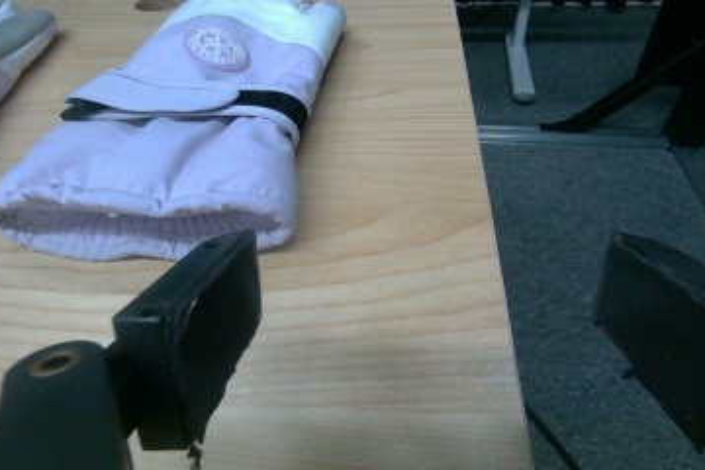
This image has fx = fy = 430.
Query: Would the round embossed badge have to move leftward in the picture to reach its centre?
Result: no
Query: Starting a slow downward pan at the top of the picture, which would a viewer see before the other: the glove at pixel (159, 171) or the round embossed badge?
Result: the round embossed badge
